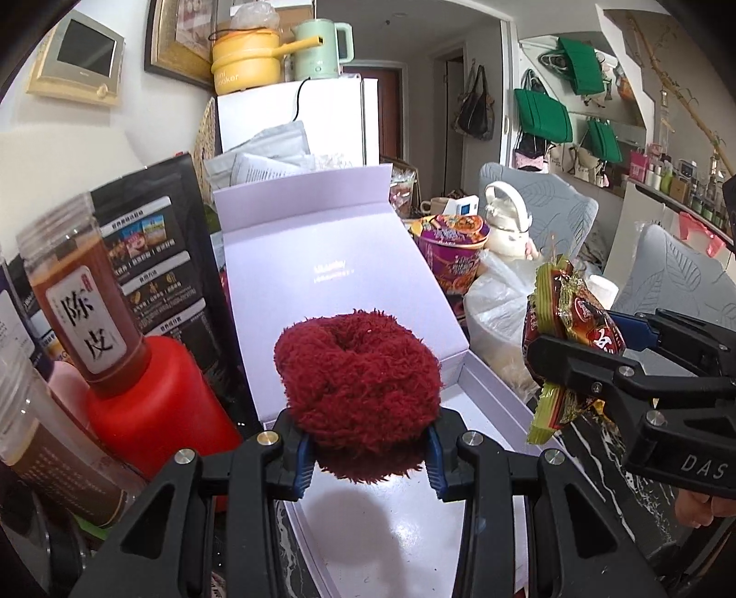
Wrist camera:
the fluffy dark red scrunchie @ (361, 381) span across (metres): 0.05
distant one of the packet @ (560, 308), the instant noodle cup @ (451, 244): instant noodle cup
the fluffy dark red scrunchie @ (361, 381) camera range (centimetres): 8
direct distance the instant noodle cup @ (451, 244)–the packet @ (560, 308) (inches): 13
